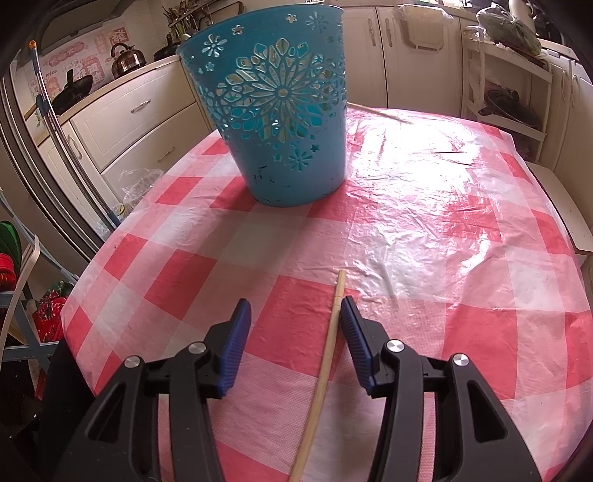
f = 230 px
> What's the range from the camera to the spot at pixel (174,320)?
0.143 m.
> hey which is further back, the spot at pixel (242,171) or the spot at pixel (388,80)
The spot at pixel (388,80).
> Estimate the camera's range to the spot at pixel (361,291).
0.131 m.
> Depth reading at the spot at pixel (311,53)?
0.100 m.
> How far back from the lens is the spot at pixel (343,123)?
0.157 m.
